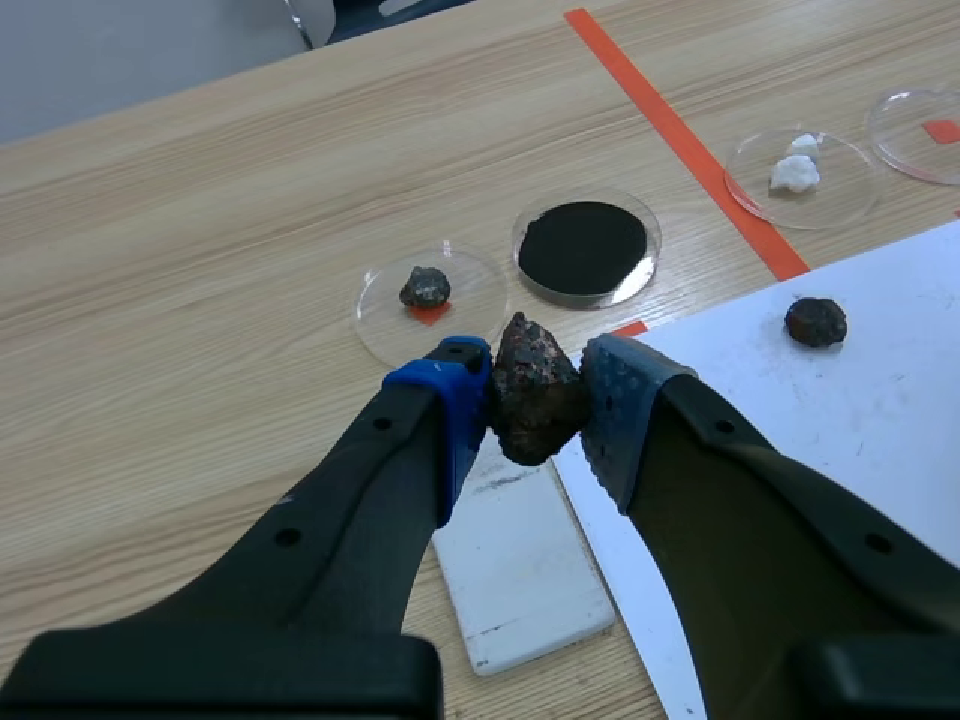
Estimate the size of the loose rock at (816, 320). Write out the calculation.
Physical size ≈ 2.6 cm
Endpoints: (816, 297), (816, 348)
Size in the image = 348 - 297 = 51 px
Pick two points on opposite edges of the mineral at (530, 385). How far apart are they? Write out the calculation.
Physical size ≈ 2.3 cm
Endpoints: (490, 416), (568, 358)
Size in the image = √((568 - 490)² + (416 - 358)²) = 97 px
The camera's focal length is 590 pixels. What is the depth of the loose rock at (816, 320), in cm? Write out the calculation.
Distance = focal length × physical size / size in the image = 590 × 2.6 / 51 = 30.1 cm
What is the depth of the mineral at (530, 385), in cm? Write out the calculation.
Distance = focal length × physical size / size in the image = 590 × 2.3 / 97 = 14.0 cm
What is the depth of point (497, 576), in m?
0.250
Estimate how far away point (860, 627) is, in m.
0.068
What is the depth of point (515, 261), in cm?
35.3
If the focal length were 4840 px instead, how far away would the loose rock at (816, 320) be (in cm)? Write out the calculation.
Distance = focal length × physical size / size in the image = 4840 × 2.6 / 51 = 246.7 cm
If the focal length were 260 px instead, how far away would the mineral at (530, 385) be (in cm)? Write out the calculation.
Distance = focal length × physical size / size in the image = 260 × 2.3 / 97 = 6.2 cm
